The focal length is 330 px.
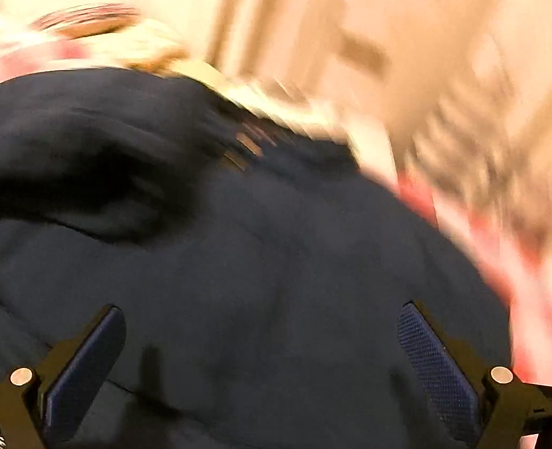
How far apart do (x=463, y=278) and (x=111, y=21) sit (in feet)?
3.417

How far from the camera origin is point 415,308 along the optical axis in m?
0.100

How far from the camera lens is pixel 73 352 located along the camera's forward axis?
7.3cm

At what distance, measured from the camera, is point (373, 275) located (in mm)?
208

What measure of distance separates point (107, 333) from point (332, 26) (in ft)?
3.540

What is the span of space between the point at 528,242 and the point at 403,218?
0.354 meters

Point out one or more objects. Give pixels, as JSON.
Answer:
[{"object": "jacket", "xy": [208, 236]}]

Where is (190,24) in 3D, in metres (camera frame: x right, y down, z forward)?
(-0.288, -0.685, 0.949)

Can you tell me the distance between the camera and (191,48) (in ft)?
3.281

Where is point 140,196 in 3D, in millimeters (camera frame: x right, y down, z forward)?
(-77, -16, 175)

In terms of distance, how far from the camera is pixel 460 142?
707mm

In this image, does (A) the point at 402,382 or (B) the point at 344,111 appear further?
(B) the point at 344,111

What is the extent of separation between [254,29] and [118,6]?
1.497 ft

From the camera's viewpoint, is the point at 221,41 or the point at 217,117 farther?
the point at 221,41

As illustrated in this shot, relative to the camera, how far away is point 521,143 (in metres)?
0.508

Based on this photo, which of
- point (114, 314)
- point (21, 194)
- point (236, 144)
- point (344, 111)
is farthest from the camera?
point (344, 111)

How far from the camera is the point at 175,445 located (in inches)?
4.12

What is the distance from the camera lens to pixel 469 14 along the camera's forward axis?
749 mm
